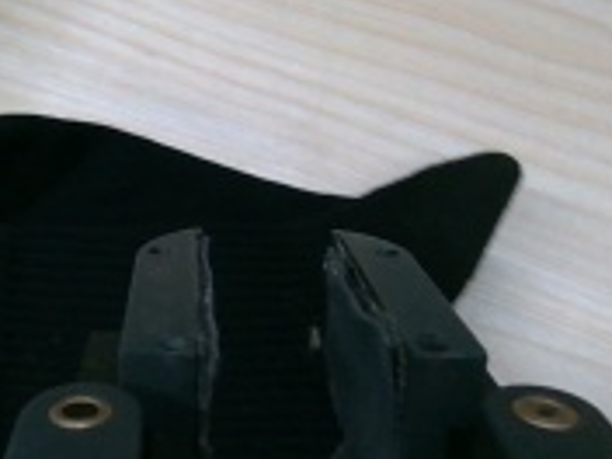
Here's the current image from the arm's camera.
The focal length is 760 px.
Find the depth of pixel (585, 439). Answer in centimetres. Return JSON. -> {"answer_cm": 7.0}
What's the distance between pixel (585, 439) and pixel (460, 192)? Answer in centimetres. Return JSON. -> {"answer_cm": 13.4}
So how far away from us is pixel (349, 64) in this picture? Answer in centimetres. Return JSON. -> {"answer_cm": 22.4}
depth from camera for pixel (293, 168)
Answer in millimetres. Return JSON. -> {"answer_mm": 210}
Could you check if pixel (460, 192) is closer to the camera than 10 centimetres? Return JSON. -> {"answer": false}
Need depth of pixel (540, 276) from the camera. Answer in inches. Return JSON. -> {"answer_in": 7.9}
